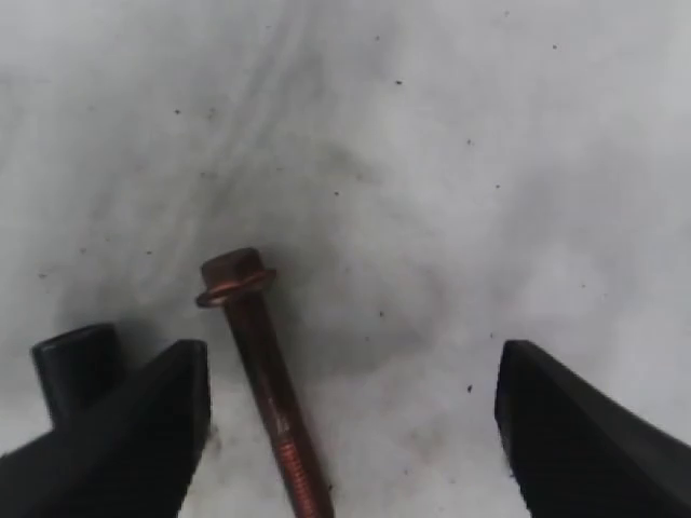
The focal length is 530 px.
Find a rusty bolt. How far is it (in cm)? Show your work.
Pixel: (260, 378)
Edges: (227, 254), (285, 489)
Size in the image = sqrt((285 - 227)^2 + (489 - 254)^2) = 242 px
Physical size ≈ 6.3 cm
Depth = focal length * physical size / size in the image = 530 * 6.3 / 242 = 13.8 cm
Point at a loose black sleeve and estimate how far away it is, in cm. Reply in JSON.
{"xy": [75, 362], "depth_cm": 12.0}
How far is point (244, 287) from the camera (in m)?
0.128
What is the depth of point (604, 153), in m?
0.153
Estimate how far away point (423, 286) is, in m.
0.147
